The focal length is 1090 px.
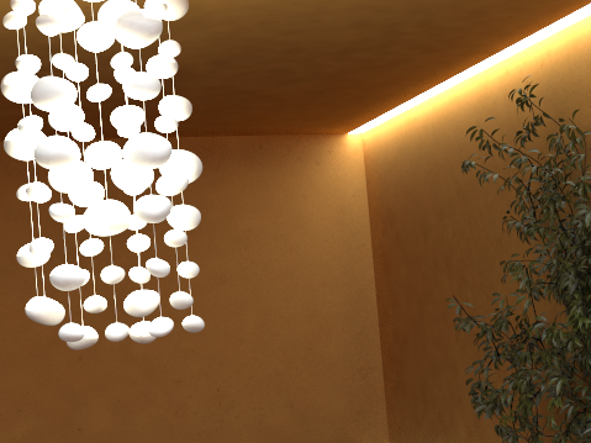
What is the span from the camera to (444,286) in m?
7.80

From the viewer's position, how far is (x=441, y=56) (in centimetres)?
657

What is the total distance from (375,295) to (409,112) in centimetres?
169

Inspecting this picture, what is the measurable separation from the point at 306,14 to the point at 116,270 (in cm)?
224

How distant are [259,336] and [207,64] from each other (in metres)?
3.01

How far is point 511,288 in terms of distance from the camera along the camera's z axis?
6.84 metres

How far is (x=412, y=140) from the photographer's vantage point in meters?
8.22

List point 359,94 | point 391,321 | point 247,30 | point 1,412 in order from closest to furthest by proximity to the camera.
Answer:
point 247,30, point 359,94, point 1,412, point 391,321

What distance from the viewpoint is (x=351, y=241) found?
9.11 metres

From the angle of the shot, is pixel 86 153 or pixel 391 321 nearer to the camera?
pixel 86 153

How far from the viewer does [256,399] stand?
8.74 metres

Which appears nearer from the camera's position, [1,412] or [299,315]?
[1,412]

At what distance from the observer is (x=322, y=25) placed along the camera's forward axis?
5.70m

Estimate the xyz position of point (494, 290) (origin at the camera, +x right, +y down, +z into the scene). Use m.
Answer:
(1.30, 0.45, 7.06)

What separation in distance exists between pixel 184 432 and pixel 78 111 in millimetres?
4962

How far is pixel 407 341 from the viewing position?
852 centimetres

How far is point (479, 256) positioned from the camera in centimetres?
724

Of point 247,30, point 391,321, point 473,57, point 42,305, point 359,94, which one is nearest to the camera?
point 42,305

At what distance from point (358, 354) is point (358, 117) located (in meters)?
1.98

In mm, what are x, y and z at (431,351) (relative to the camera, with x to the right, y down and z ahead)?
(1011, 967, 8091)

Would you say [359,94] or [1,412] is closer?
[359,94]

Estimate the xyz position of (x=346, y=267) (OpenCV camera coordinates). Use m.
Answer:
(0.42, 0.38, 9.08)

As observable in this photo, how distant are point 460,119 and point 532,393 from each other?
7.86 ft
